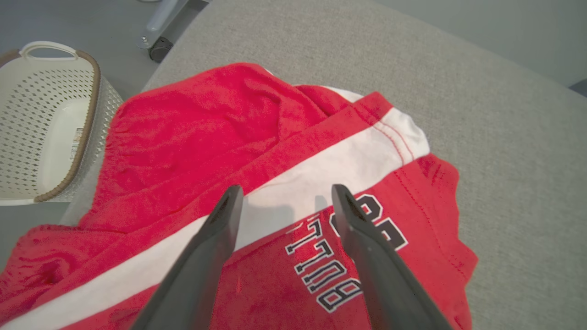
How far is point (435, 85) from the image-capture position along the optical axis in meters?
0.182

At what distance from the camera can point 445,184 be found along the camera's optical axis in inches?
5.61

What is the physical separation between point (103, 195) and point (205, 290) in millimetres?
104

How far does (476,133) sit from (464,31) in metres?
0.140

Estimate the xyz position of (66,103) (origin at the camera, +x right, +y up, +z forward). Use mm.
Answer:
(-531, 133, 509)

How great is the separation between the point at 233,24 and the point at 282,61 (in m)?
0.060

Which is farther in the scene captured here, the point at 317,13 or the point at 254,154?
the point at 317,13

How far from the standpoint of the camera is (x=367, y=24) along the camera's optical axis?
0.662 ft

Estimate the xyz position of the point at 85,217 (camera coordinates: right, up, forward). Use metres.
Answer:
(-0.114, -0.032, 0.121)

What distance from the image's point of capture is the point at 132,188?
129mm

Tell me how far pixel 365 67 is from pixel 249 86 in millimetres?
97

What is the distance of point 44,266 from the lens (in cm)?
10.6

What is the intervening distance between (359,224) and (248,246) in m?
0.064

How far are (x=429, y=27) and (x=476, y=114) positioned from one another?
98 mm

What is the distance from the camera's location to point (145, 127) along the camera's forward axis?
13.9cm

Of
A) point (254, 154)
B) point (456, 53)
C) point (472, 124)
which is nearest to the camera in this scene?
point (254, 154)

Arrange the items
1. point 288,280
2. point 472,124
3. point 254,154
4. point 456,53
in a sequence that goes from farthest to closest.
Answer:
point 456,53
point 472,124
point 254,154
point 288,280

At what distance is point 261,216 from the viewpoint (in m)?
0.121

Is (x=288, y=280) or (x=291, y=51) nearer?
(x=288, y=280)

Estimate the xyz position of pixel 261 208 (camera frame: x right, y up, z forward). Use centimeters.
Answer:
(-1.7, -2.6, 12.2)

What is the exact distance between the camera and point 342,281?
110 mm

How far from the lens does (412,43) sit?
0.649 ft
